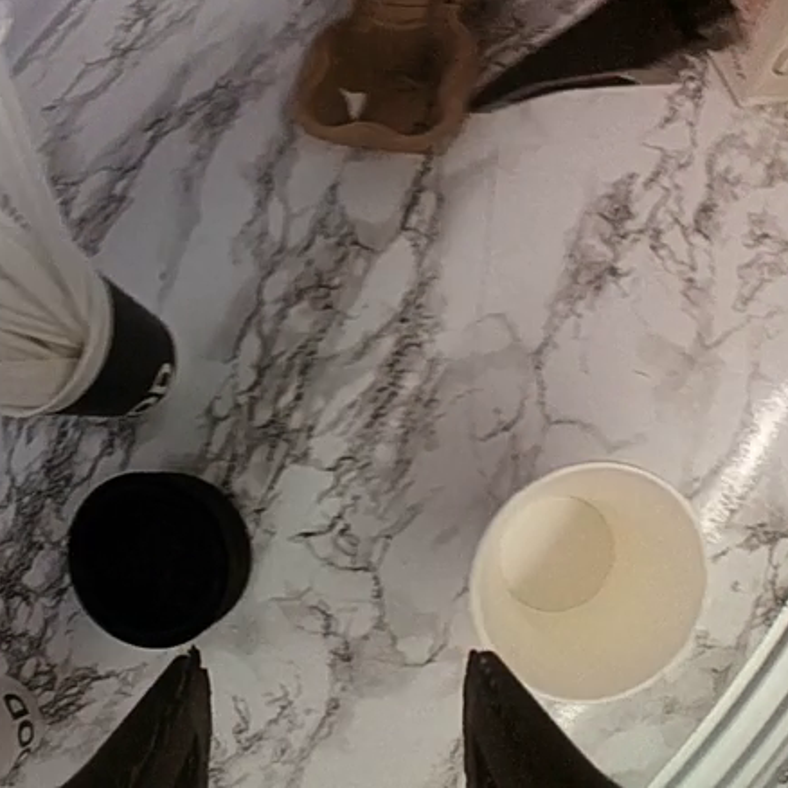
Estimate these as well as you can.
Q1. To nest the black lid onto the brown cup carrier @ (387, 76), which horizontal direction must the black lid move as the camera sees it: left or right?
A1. right

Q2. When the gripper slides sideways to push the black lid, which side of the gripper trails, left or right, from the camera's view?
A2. right

